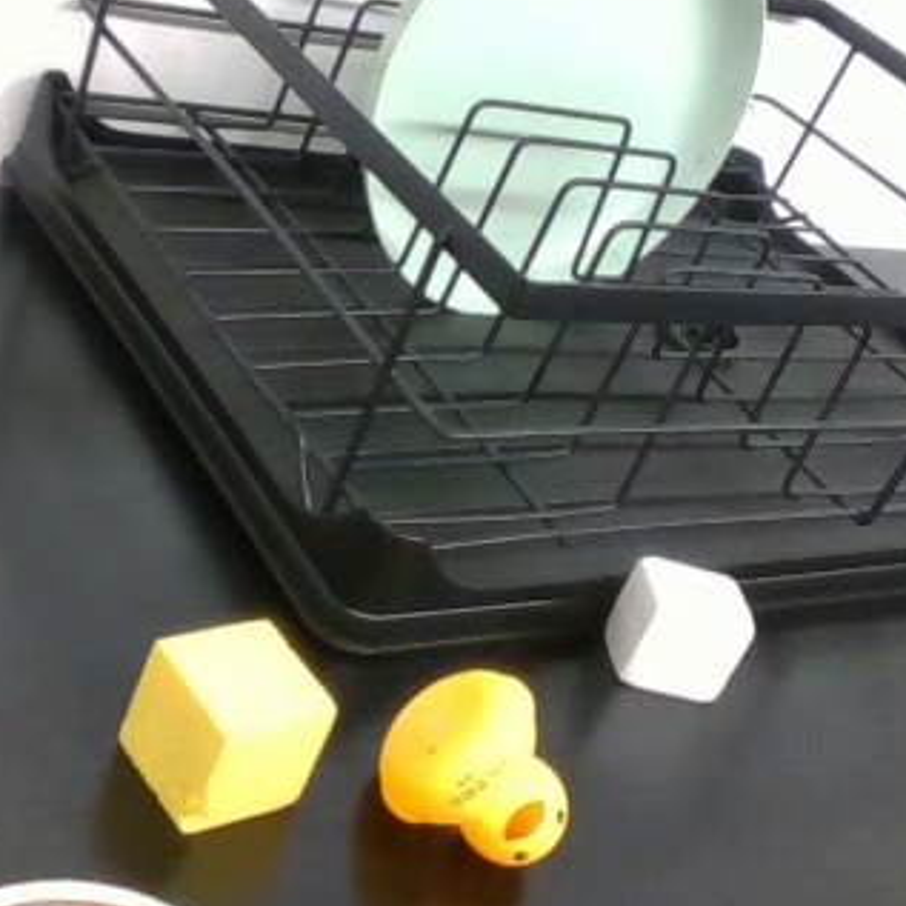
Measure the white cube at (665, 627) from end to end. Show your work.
True size ≈ 4.5 cm
Endpoints: (612, 614), (748, 648)
Size in the image = sqrt((748 - 612)^2 + (648 - 614)^2) = 140 px
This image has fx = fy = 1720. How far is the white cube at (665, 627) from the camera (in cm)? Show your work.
Depth = focal length * true size / size in the image = 1720 * 4.5 / 140 = 55.3 cm
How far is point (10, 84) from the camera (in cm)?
69.2
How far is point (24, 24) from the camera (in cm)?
68.1
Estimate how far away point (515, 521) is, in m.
0.599
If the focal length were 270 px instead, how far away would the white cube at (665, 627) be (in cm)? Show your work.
Depth = focal length * true size / size in the image = 270 * 4.5 / 140 = 8.7 cm
